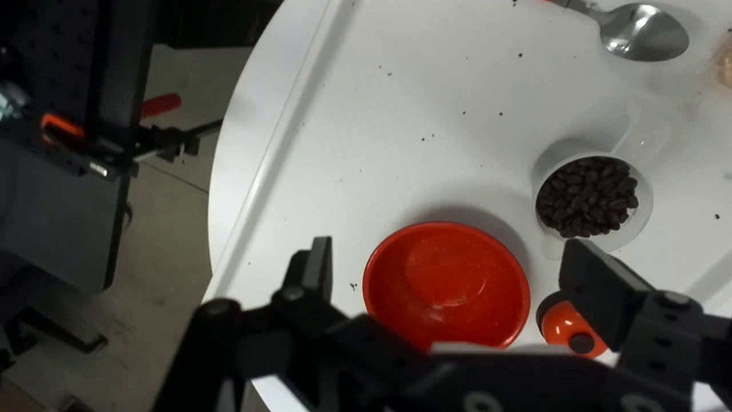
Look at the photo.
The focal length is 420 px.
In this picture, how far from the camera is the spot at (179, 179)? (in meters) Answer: 1.39 m
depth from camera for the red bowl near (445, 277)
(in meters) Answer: 0.47 m
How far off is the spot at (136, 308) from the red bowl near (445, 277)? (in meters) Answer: 1.55 m
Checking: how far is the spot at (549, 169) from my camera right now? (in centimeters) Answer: 33 cm
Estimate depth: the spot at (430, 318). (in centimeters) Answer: 48 cm
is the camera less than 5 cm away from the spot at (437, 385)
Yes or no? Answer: no
